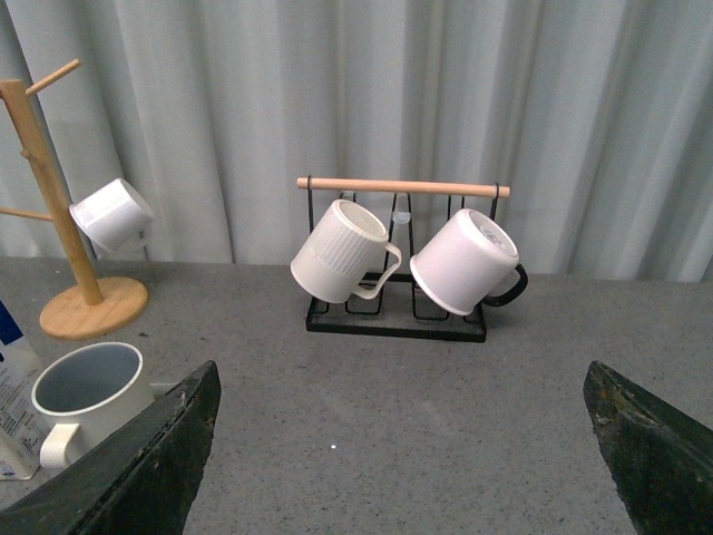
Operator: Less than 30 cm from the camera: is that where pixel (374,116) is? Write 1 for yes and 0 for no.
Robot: 0
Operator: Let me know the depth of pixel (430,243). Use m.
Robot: Approximately 0.504 m.
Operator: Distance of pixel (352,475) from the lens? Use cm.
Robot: Maybe 38.6 cm.
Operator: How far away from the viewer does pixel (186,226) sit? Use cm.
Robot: The depth is 67.7 cm.
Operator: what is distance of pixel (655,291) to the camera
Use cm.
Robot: About 64.8 cm.
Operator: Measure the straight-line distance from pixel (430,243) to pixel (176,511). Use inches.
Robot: ~17.6 in
